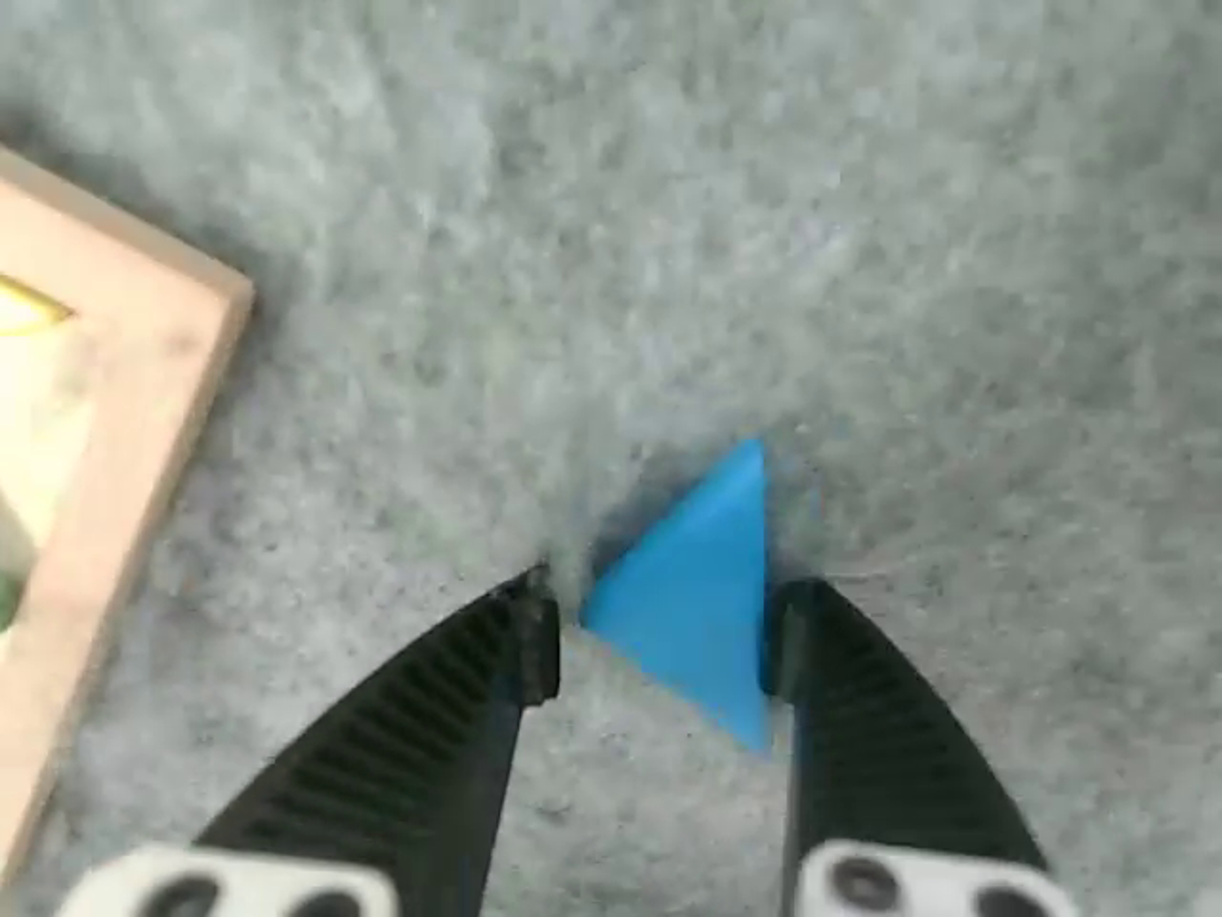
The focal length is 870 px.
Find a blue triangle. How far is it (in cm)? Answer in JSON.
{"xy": [694, 583], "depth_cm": 11.3}
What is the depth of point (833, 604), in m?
0.113
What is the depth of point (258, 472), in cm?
11.3
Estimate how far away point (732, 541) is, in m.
0.111
